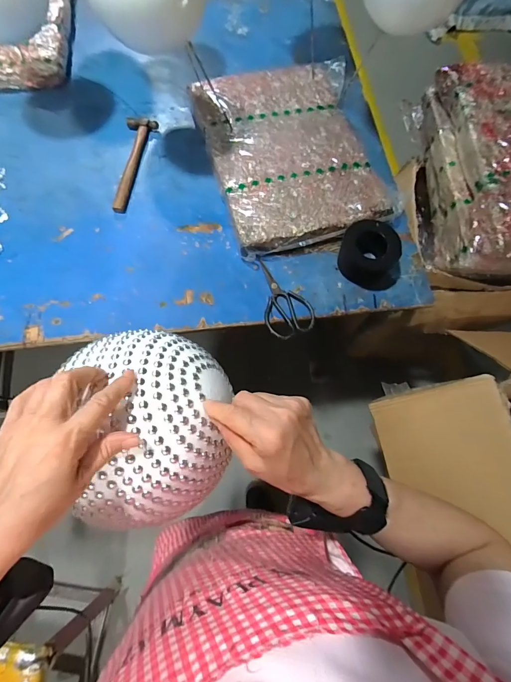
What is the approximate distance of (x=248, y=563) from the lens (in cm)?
32.7

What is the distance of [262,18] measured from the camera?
3.597 feet

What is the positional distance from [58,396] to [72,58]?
116.6 cm

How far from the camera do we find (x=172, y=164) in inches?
33.46

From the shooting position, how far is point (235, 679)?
0.204 meters

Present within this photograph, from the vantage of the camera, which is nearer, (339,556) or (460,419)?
(339,556)

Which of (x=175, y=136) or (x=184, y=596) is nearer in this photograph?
(x=184, y=596)

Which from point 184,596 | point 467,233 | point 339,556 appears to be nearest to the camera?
point 184,596

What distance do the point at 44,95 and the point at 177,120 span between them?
36.2 cm

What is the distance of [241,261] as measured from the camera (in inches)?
29.92

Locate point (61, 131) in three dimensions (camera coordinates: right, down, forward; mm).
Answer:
(-489, -528, 878)

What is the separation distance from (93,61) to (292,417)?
120.6 cm

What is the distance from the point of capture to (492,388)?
2.213 feet

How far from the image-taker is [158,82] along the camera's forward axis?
98.8cm

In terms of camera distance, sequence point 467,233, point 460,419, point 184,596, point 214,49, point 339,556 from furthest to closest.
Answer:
point 214,49 > point 467,233 > point 460,419 > point 339,556 > point 184,596

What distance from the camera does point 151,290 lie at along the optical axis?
71.7 centimetres

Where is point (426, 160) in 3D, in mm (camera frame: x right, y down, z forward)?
(464, -491, 947)

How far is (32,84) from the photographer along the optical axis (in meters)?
0.904

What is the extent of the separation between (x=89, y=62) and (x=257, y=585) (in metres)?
1.284

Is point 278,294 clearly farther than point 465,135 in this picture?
No

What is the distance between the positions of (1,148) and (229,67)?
659 millimetres

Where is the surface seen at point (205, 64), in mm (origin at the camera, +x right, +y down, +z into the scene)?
(-144, -803, 1012)

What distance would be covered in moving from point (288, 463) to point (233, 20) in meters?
1.361
